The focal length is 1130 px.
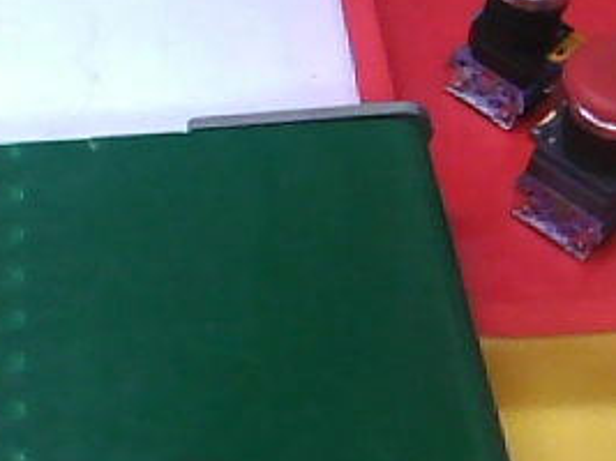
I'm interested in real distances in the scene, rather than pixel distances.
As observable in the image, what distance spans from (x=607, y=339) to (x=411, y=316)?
0.080 metres

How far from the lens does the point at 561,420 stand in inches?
15.42

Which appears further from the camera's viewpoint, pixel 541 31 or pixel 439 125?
pixel 439 125

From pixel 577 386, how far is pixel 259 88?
17.5cm

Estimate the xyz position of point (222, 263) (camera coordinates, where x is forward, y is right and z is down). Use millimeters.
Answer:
(338, -25, 10)

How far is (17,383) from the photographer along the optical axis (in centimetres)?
30.9

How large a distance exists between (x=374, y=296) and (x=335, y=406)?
3.8 centimetres

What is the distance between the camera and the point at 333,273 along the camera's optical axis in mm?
339

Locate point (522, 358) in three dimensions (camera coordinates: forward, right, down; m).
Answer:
(0.378, 0.068, 0.041)

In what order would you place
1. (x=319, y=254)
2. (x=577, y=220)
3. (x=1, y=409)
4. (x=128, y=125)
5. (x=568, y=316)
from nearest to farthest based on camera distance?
(x=1, y=409)
(x=319, y=254)
(x=568, y=316)
(x=577, y=220)
(x=128, y=125)

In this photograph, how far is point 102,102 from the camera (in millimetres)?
461

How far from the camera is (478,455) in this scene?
0.310 meters

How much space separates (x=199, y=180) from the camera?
13.96 inches

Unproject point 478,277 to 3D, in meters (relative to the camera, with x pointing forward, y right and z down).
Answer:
(0.422, 0.061, 0.017)

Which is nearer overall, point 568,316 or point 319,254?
point 319,254

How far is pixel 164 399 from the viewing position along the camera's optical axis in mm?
311

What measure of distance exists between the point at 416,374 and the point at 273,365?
4.0 cm

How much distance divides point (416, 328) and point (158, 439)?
8.1cm

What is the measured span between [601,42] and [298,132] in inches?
4.06

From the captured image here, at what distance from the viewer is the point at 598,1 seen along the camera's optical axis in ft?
1.676

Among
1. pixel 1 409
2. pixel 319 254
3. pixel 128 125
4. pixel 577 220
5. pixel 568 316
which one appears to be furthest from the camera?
pixel 128 125

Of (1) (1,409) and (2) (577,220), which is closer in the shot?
(1) (1,409)

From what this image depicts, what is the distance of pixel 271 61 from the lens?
1.578 feet
